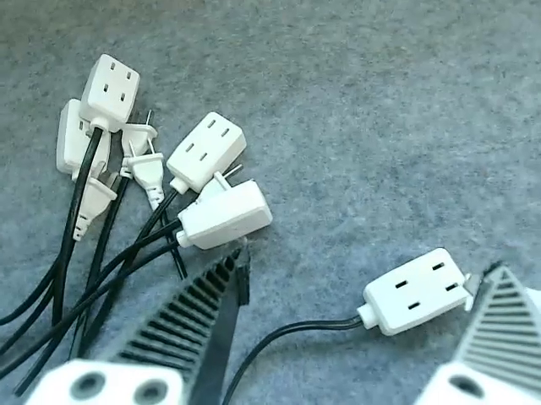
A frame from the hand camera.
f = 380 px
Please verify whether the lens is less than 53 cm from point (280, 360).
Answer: Yes.
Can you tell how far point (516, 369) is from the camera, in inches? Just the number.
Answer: 3.3
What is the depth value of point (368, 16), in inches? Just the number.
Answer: 13.5
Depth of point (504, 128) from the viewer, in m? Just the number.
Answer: 0.274
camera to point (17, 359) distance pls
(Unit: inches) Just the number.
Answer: 9.2
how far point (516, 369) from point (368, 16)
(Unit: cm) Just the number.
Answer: 33.1
